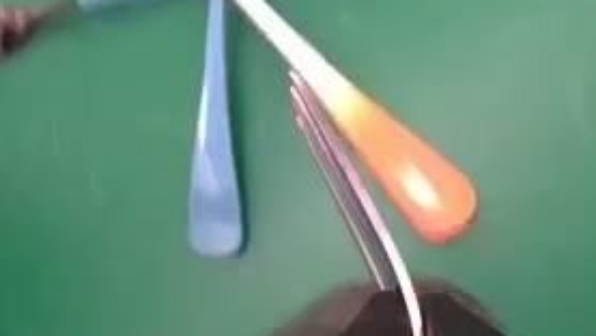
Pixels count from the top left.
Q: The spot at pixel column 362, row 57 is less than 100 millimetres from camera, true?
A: no
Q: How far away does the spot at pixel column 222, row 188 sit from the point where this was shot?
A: Approximately 221 millimetres.
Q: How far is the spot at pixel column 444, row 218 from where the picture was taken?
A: About 205 millimetres.
